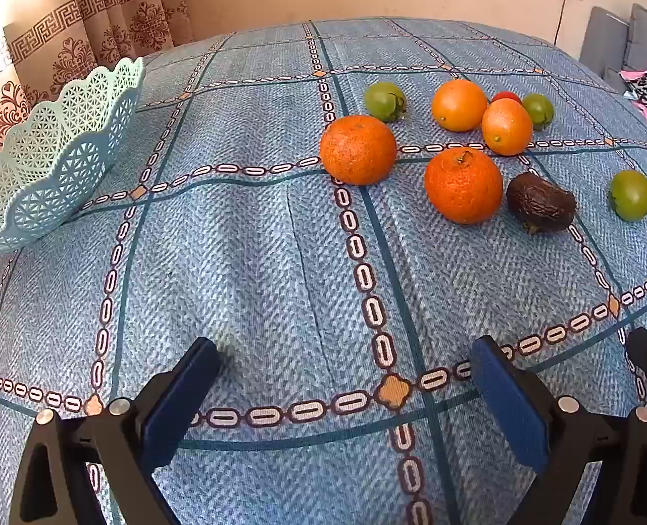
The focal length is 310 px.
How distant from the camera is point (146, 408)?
67 mm

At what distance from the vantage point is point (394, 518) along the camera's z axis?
2.92 inches

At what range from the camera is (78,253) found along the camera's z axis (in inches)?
5.51

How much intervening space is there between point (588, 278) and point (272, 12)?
3.735ft

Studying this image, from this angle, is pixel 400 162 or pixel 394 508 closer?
pixel 394 508

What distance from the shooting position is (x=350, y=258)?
13.3cm

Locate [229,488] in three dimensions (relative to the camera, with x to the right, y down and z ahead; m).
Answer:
(-0.034, 0.078, 0.083)

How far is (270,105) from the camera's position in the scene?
211 millimetres

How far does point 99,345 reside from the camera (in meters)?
0.11

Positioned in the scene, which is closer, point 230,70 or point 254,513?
point 254,513

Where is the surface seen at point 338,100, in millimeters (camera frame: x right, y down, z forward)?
(10, -121, 211)

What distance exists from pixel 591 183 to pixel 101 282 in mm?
308

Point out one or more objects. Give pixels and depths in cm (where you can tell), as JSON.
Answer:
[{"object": "dark avocado", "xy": [540, 203], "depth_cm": 11.4}, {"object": "mint lattice basket", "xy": [43, 165]}, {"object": "blue patterned tablecloth", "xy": [255, 276], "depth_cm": 13.1}, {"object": "curtain", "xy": [68, 24]}]

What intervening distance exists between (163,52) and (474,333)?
568 millimetres

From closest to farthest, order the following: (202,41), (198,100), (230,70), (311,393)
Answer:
(311,393)
(198,100)
(230,70)
(202,41)

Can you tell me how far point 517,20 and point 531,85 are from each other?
1111mm

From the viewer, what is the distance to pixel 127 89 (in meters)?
0.13

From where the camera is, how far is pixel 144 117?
0.22 metres
